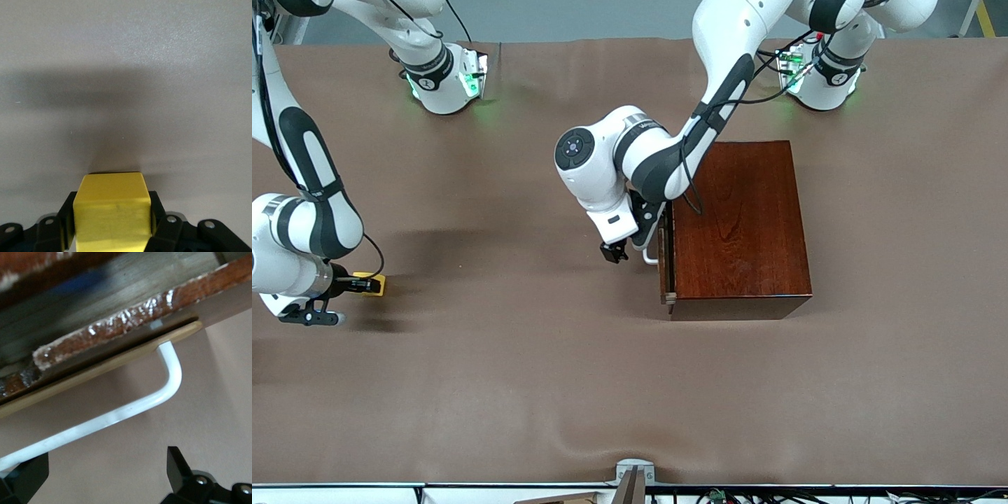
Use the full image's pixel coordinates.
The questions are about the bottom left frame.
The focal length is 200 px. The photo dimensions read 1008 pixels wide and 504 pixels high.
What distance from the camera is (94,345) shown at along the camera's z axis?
0.082 metres

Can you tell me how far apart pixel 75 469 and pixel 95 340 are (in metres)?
0.228

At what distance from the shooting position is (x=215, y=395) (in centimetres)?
26.2

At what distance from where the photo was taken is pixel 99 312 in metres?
0.157

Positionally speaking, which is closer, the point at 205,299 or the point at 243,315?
the point at 205,299

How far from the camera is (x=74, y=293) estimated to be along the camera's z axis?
0.101 meters

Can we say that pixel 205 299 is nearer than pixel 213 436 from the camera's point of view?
Yes

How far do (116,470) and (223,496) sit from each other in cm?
17.8

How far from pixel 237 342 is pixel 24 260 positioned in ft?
0.884

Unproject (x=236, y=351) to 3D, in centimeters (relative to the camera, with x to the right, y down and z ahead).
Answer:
(14.2, -3.5, 26.6)

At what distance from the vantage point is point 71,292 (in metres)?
0.095

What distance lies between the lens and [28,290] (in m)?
0.072

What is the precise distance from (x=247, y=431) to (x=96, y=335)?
0.253 metres

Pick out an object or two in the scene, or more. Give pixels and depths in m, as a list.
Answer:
- handle (108,420): 0.111 m

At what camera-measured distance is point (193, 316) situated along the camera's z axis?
107 mm

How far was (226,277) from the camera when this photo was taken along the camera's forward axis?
0.263 feet

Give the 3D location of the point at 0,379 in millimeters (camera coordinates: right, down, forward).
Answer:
(-58, 1, 92)
